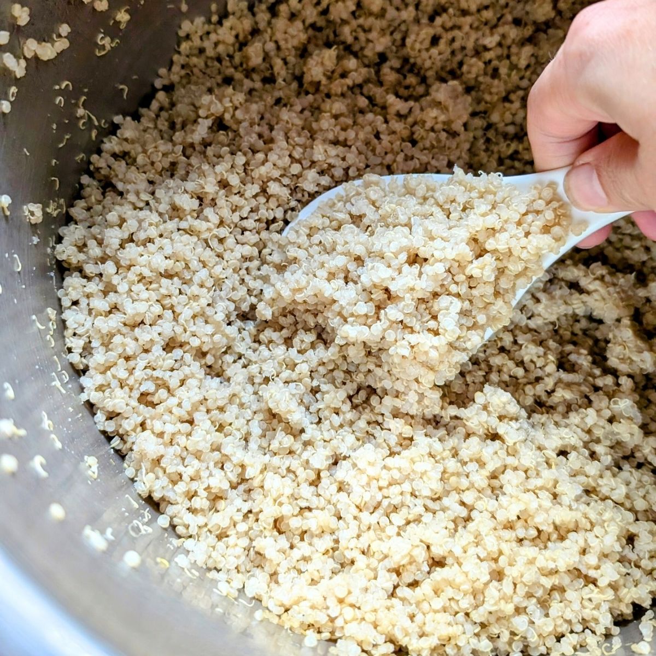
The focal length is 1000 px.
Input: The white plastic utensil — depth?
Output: I'd estimate 32.2cm.
